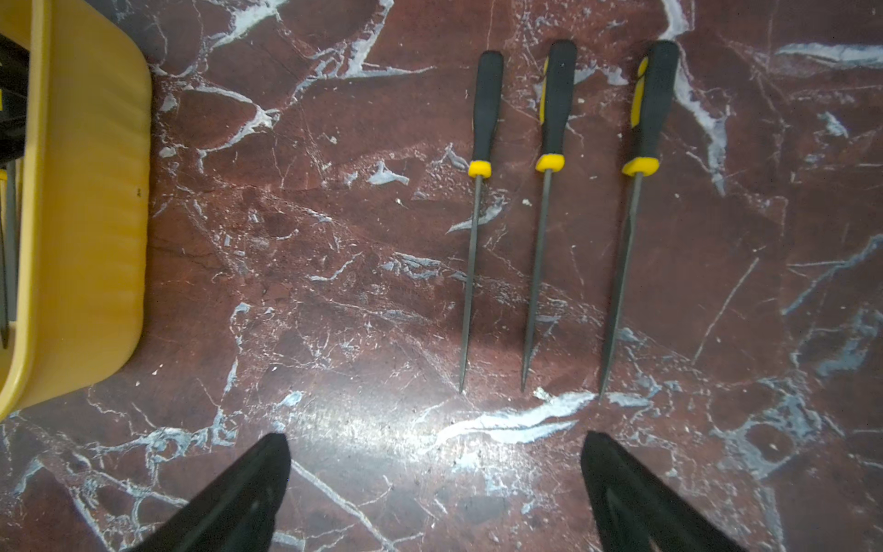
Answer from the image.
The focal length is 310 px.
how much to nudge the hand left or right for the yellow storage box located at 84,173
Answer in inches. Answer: That's 7.6 inches to the left.
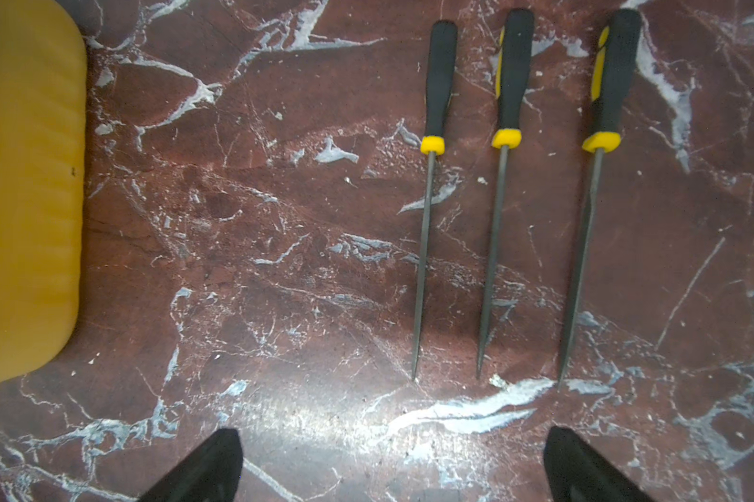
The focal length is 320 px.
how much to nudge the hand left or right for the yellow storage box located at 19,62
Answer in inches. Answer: That's 7.7 inches to the left.
